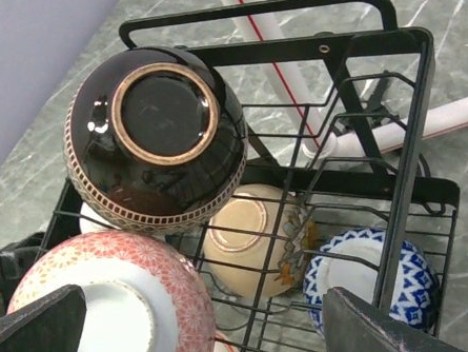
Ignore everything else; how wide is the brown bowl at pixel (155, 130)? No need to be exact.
Roughly 100 mm
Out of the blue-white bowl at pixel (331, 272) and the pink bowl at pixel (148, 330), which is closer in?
The pink bowl
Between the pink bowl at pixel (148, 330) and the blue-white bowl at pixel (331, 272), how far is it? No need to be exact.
Roughly 208 mm
